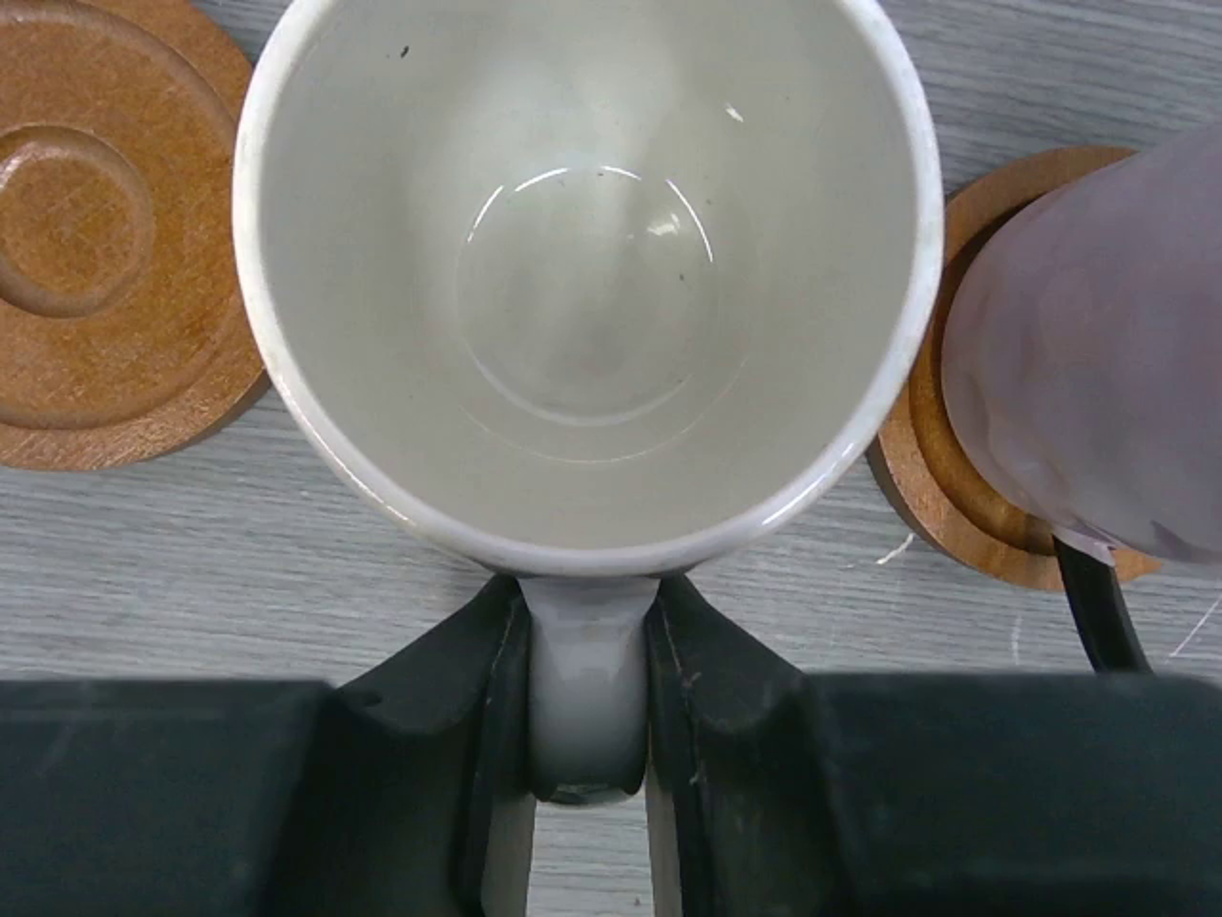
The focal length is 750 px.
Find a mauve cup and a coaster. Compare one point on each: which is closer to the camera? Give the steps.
Mauve cup: pixel (1100, 365), depth ≈ 12.2 cm
Coaster: pixel (948, 509), depth ≈ 18.4 cm
Comparison: 12.2 < 18.4
Closer: mauve cup
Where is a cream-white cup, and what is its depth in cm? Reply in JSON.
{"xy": [587, 268], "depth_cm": 16.0}
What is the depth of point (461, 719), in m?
0.067
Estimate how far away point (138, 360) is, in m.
0.165
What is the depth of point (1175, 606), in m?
0.204
